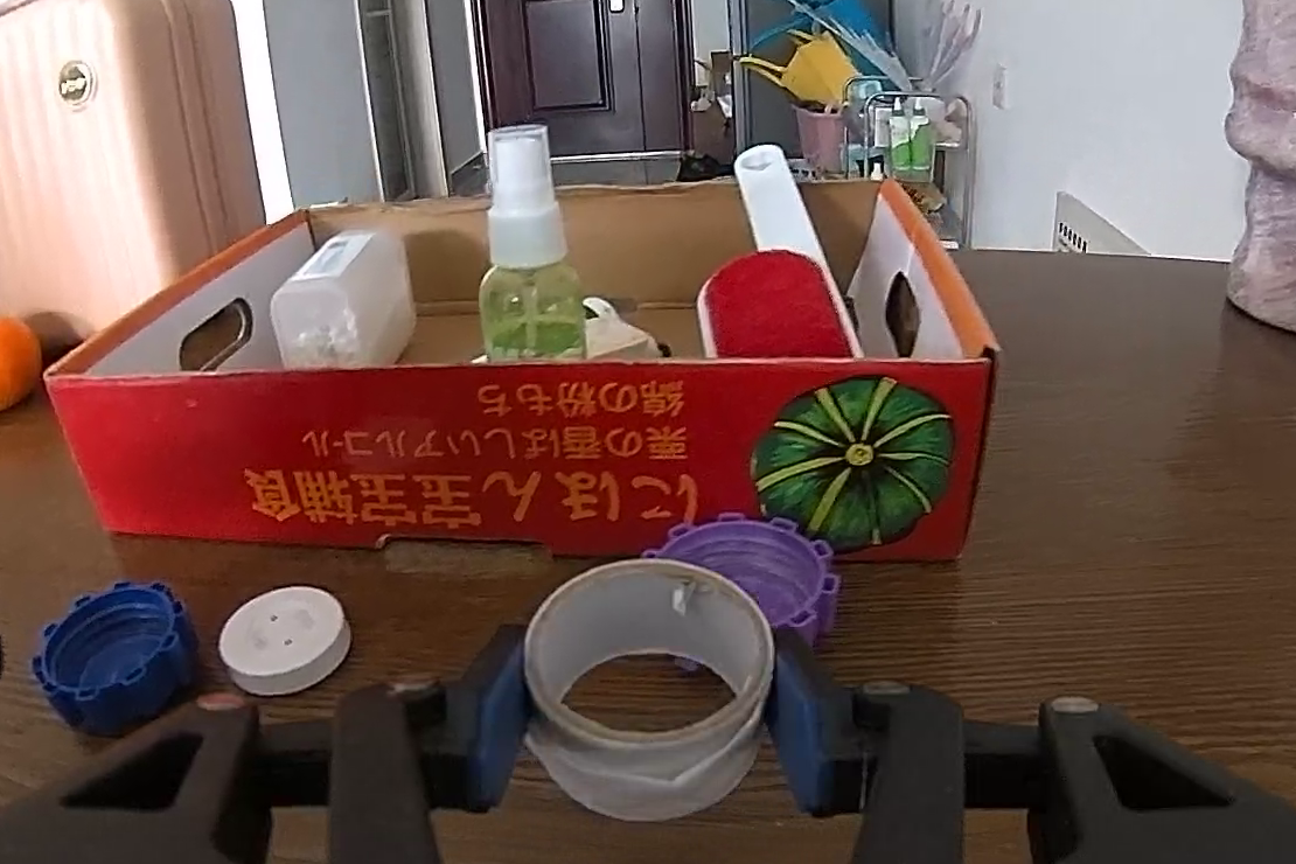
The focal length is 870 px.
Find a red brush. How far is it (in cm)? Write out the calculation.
Pixel: (766, 302)
Opposite edges: (698, 304), (841, 304)
Span in the image = 841 − 698 = 143 px
Physical span ≈ 5.4 cm
Distance = focal length × physical span / span in the image = 870 × 5.4 / 143 = 32.9 cm
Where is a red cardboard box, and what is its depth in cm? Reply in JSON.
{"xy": [189, 429], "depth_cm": 26.1}
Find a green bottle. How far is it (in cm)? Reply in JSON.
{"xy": [527, 298], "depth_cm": 25.0}
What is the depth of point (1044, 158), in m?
1.380
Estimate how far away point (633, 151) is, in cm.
452.4
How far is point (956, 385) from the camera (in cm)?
22.4
